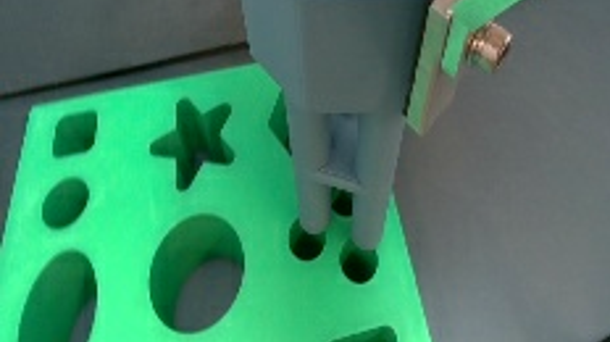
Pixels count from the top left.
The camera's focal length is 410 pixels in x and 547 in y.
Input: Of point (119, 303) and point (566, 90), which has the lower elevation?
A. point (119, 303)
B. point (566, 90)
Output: B
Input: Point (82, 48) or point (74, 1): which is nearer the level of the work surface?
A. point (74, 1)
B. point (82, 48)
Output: B
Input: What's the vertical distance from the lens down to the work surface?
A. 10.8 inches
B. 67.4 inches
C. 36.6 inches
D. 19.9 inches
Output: A
